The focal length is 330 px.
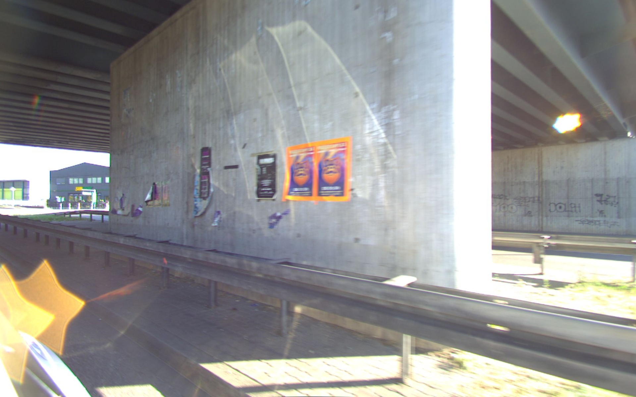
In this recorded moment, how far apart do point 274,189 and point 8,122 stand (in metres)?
17.8

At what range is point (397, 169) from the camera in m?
3.14

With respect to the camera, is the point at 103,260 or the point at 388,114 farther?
the point at 103,260

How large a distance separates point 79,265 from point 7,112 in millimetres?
11366

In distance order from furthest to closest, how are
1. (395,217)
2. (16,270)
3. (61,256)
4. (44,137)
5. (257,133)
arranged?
1. (44,137)
2. (61,256)
3. (16,270)
4. (257,133)
5. (395,217)

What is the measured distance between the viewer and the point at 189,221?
5.64 meters

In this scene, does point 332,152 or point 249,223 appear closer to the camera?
point 332,152

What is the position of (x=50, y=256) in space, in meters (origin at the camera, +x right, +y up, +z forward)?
(-6.76, -1.48, 8.52)

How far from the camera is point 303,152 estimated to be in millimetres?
3909

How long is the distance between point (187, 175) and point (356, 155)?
3460mm

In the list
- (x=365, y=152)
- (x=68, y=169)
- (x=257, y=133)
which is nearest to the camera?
(x=365, y=152)

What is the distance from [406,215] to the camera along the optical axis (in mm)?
3048

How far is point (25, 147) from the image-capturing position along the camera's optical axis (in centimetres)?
2119

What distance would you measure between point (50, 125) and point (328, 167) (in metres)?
17.5

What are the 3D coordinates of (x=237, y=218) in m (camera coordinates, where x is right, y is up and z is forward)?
(-1.08, -0.30, 4.69)

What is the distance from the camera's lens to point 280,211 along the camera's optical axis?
415 centimetres

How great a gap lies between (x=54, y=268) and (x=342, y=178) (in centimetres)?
689

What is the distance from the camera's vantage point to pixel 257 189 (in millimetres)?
4438

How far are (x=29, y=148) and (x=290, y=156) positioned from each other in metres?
25.3

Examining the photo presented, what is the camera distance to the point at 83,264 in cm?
738

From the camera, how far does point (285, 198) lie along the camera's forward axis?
4.03m

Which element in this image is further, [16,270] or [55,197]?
[55,197]

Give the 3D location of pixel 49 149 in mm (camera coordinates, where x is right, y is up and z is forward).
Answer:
(-17553, 3095, 22000)
